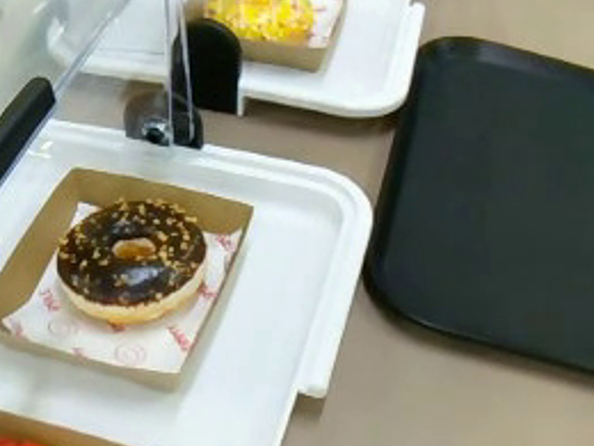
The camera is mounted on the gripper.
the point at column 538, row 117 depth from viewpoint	69.5 cm.
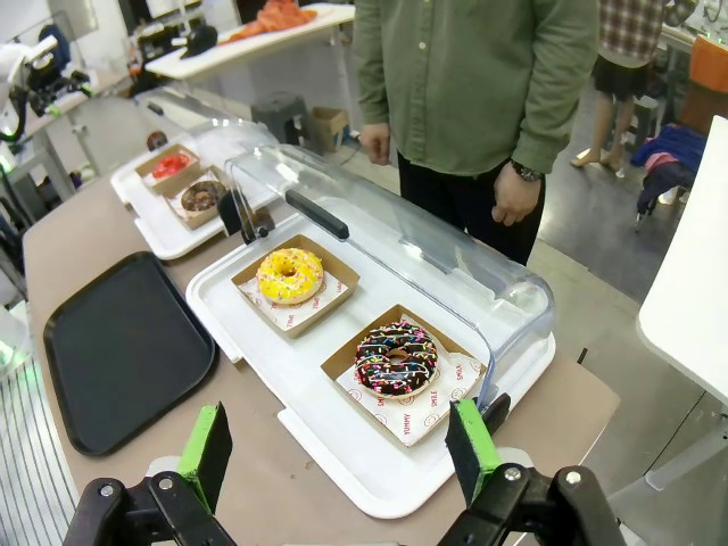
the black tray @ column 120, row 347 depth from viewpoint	55.5 cm.
